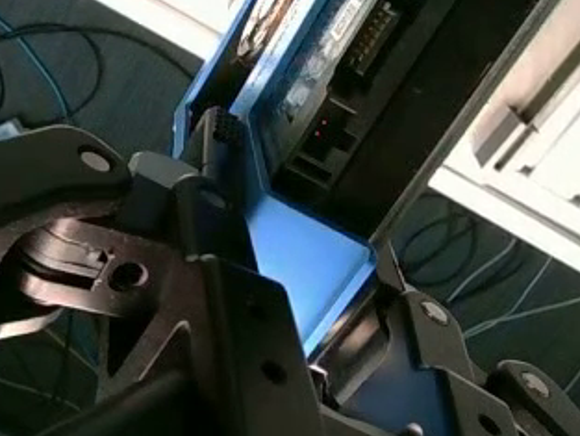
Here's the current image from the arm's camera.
Please identify which of the spot at (458, 381) and the spot at (284, 210) is nearest the camera. Reply in plain English.
Between the spot at (458, 381) and the spot at (284, 210), the one closer to the camera is the spot at (458, 381).

Less than 30 inches from the camera: is that where the spot at (186, 0) is?
yes

Taking the spot at (306, 429) as the reference, how far behind it is the spot at (406, 346) in depth? Reply in plain English.
The extra depth of the spot at (406, 346) over the spot at (306, 429) is 1.6 inches.

depth from camera for the spot at (345, 242)
Reply in plain English.
Along the camera's viewing axis, the spot at (345, 242) is 5.2 inches out.

Tell me the distance between the camera and the spot at (84, 366). Reply in plain English.
From where the picture was taken, the spot at (84, 366) is about 65.2 inches away.

Quick check: how far is the spot at (406, 346) from the spot at (306, 429)? Reply in plain English.
Measured in 3D, the distance from the spot at (406, 346) to the spot at (306, 429) is 1.8 inches.

How far is the spot at (84, 366) located from the spot at (345, 242)? Reply in plain English.
The direct distance between the spot at (84, 366) and the spot at (345, 242) works out to 64.4 inches.

Estimate the true distance between the spot at (284, 210) and the spot at (186, 0). Reply in plain English.
The segment joining the spot at (284, 210) and the spot at (186, 0) has a length of 13.4 inches.

